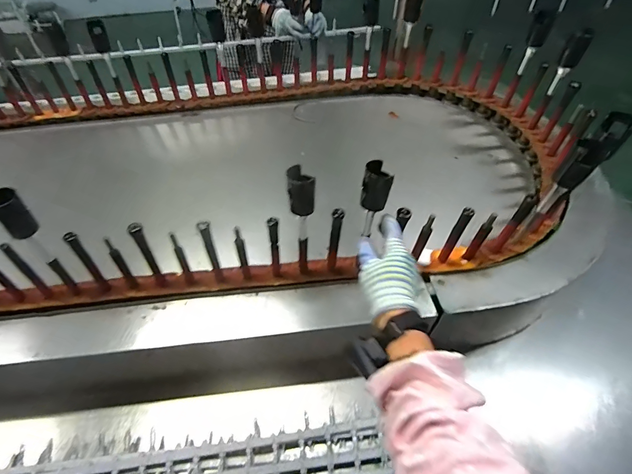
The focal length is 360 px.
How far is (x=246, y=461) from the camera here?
618mm

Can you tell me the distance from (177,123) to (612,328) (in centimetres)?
120.0

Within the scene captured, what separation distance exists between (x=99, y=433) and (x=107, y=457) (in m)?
0.058

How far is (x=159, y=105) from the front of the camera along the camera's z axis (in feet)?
3.382

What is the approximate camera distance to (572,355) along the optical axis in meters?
0.834

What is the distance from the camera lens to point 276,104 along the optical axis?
109.6cm

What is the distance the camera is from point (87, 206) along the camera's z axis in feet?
2.740

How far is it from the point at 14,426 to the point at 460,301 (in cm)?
88.3

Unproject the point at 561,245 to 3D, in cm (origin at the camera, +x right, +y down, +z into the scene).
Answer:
(46.0, 1.6, 72.8)

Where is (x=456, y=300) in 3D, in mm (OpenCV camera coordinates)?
(241, 111, 655)

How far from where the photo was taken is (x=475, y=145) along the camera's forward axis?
1.007 m

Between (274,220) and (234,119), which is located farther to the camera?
(234,119)

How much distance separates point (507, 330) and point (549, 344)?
0.609 ft

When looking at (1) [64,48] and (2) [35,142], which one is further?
(2) [35,142]

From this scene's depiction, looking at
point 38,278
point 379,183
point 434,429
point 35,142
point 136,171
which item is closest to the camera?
point 434,429

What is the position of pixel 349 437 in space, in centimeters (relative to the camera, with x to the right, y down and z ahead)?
(5.7, 35.7, 65.0)

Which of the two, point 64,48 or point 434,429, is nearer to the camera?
point 434,429

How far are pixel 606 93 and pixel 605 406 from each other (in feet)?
6.185

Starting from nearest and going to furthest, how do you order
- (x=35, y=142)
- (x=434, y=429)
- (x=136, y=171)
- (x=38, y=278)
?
(x=434, y=429), (x=38, y=278), (x=136, y=171), (x=35, y=142)

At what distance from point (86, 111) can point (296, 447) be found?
1.077 metres

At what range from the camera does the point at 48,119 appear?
1012mm

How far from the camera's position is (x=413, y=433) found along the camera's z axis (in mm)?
354

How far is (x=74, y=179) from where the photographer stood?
78.1 cm
